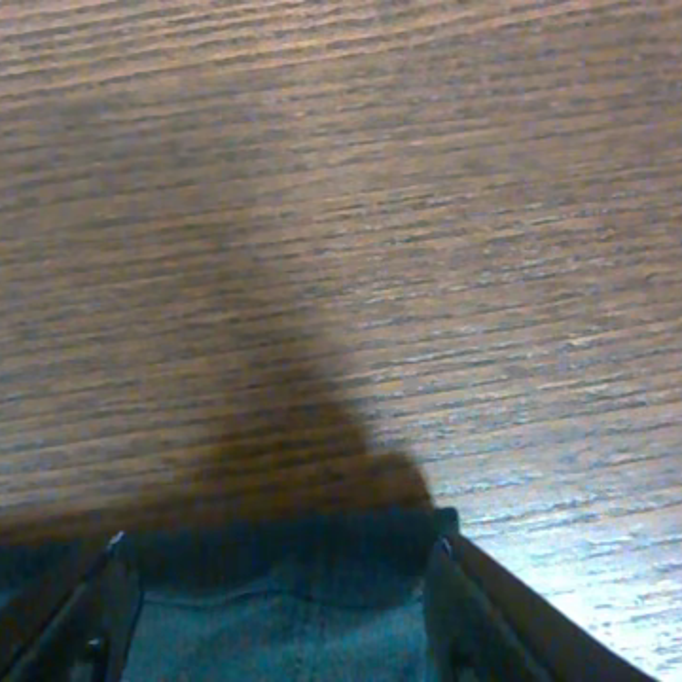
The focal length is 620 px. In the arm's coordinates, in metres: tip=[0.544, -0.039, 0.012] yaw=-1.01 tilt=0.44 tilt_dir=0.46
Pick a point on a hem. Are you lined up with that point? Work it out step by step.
Hem: at (287, 559)
Where the gripper would land: (272, 533)
Gap right in the image ≈ 0.003 m
Gap up in the image ≈ -0.004 m
Image right, in the arm's axes = (cos(yaw), sin(yaw)) = (cos(-1.01), sin(-1.01)) = (0.532, -0.847)
Image up, in the arm's axes = (-sin(yaw), cos(yaw)) = (0.847, 0.532)
Move = gap right × image right + gap up × image up = 0.003 × (0.532, -0.847) + (-0.004) × (0.847, 0.532) = (-0.002, -0.005) m
New position = tip + move = (0.544, -0.039) + (-0.002, -0.005) = (0.542, -0.044) m
Distance to move = √((-0.002)² + (-0.005)²) = 0.005 m
Lined up (within 0.02 m)? 0.005 < 0.02, so yes
